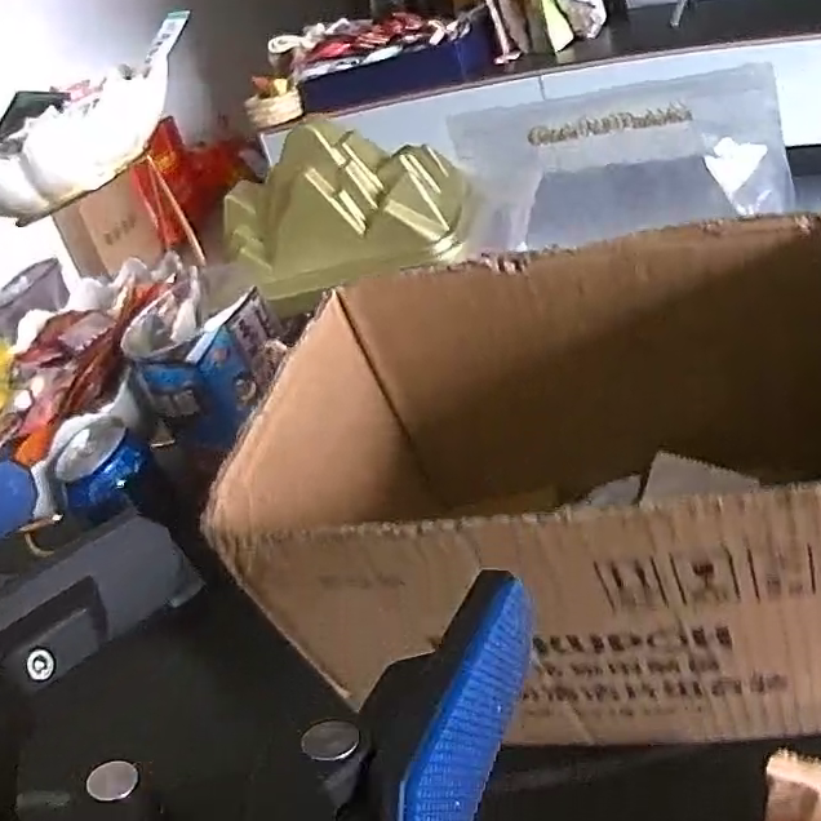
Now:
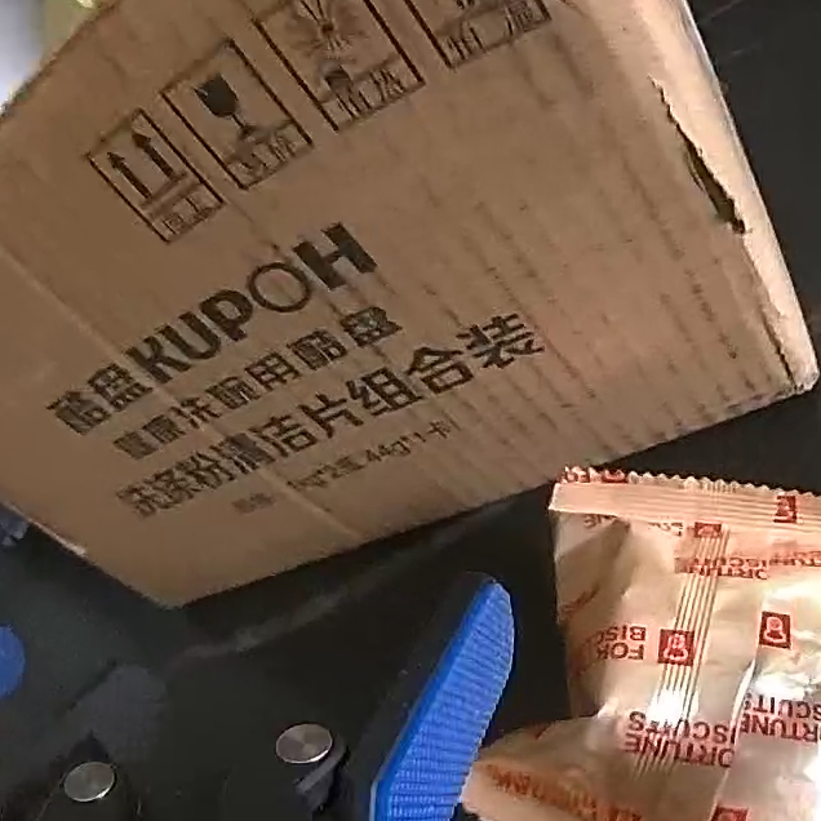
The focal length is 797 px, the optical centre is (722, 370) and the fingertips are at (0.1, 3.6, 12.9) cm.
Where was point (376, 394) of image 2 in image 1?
[678, 689]
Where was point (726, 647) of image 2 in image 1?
out of view
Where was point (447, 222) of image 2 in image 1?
[783, 639]
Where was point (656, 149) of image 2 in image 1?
out of view
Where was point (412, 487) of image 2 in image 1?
[654, 728]
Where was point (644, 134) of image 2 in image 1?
out of view
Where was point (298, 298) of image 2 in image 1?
[674, 647]
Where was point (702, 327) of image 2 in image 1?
out of view
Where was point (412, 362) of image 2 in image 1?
[713, 681]
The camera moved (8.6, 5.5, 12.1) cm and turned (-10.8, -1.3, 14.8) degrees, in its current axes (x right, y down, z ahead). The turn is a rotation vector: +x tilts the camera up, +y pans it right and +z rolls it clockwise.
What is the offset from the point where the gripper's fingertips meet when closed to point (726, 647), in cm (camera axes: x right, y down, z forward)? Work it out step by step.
Match in image 1: out of view, so can't triangulate
Depth ≈ 12.3 cm
Right of the camera ≈ 0.1 cm
Down from the camera ≈ 4.5 cm
From the fingertips = (right, down, depth) − fingertips = (0.1, 4.5, 12.3) − (0.1, 3.6, 12.9) = (0.0, 0.9, -0.6) cm
Between the fingers? yes
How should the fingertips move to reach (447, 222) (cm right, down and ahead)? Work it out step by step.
Match in image 1: (783, 639)
Lens distortion: noticeable, but triangulation still works here
Corrected for the turn = (783, 639) rotated by (10.8, 1.3, -14.8) degrees = (843, 457)
Parallax in x = 843 − 447 = 396 px
Pixels from centre = 843 − 722 = 121 px
Depth = (focal length × move right − pixels from centre × move ahead) / parallax = (797 × 8.6 − 121 × 12.1) / 396 = (6854.2 − 1464.1) / 396 = 5390.1 / 396 = 13.6 cm
Right of the camera ≈ -5.0 cm
Down from the camera ≈ -2.7 cm
From the fingertips = (right, down, depth) − fingertips = (-5.0, -2.7, 13.6) − (0.1, 3.6, 12.9) = (-5.1, -6.3, 0.7) cm
Between the fingers? no
